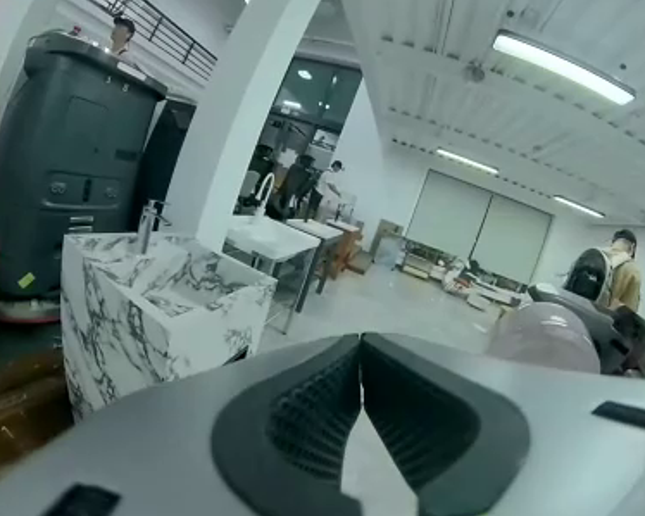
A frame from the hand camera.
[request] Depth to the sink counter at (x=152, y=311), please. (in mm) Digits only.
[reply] 490
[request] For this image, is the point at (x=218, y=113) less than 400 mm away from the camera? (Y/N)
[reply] N
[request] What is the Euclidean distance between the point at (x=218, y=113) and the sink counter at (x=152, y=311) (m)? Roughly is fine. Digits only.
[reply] 0.88
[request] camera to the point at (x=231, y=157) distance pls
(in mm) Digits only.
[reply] 1067
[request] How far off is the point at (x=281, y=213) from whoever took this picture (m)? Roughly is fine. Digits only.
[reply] 3.06
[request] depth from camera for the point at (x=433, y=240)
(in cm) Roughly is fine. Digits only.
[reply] 518
